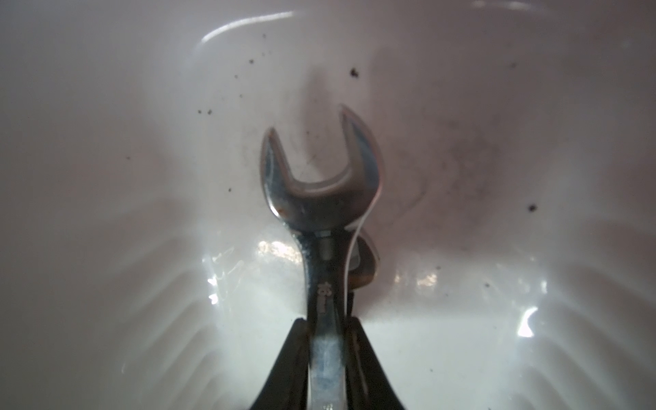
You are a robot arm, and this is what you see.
The depth at point (514, 331) is 9.2 cm.
By my estimate, point (234, 388) is 12.7 cm from the camera.
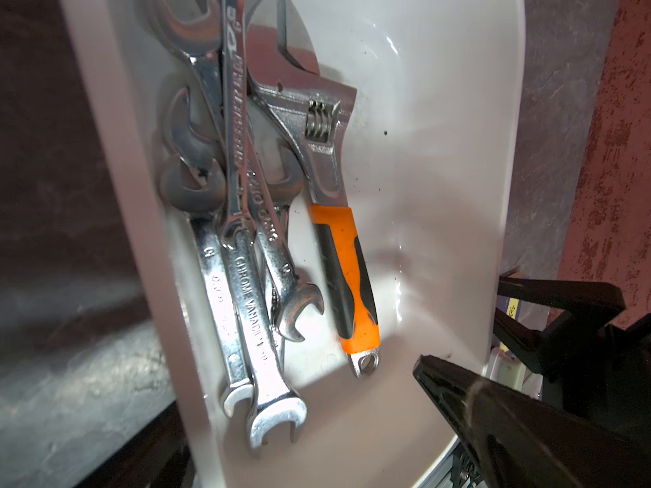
The depth at point (322, 419) is 17.3 cm.
By my estimate, point (494, 221) is 14.4 cm from the camera.
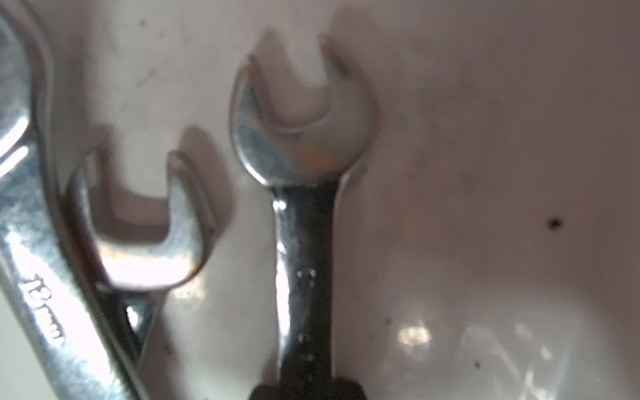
The depth at point (193, 139) is 8.3 cm.
By my estimate, point (201, 131) is 8.2 cm from the camera.
